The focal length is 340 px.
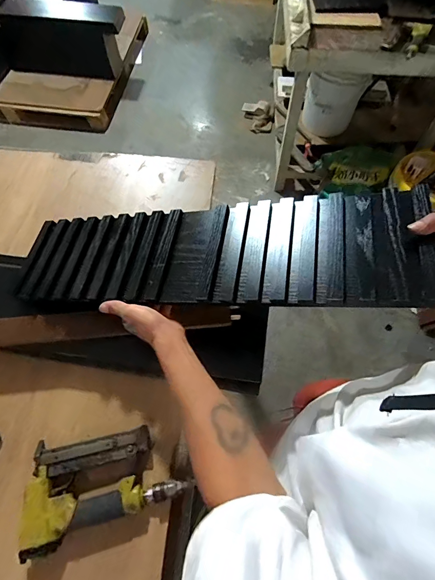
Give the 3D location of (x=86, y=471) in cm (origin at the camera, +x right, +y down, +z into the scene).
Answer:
(-20.7, 28.7, 56.8)

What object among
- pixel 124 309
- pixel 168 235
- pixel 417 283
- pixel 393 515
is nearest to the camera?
pixel 393 515

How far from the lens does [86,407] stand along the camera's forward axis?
0.62m

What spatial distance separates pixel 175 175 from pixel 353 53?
954 mm

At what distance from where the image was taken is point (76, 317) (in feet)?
2.04

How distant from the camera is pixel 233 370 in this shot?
696mm

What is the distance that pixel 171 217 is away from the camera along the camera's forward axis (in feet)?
1.97

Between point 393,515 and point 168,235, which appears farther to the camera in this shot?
point 168,235

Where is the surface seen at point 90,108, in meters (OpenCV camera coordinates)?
(-0.811, -1.173, 2.146)

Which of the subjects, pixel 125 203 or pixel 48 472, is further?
pixel 125 203

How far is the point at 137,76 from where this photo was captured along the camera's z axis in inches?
97.14

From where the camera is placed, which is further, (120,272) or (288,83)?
(288,83)

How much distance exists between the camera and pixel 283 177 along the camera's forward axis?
6.270 feet

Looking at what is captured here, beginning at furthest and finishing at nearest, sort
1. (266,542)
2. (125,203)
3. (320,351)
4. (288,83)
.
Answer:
(288,83)
(320,351)
(125,203)
(266,542)

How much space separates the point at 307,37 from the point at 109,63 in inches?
61.36

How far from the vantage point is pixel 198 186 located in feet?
2.70

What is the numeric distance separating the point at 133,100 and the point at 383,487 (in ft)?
8.90

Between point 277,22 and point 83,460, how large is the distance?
2.57 m

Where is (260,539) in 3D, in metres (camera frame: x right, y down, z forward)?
(0.036, 0.200, 0.286)

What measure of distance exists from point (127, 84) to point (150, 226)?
2.32 meters

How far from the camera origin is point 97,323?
0.62 m

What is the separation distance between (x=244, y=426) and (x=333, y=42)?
1438 millimetres

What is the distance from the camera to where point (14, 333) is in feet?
2.03
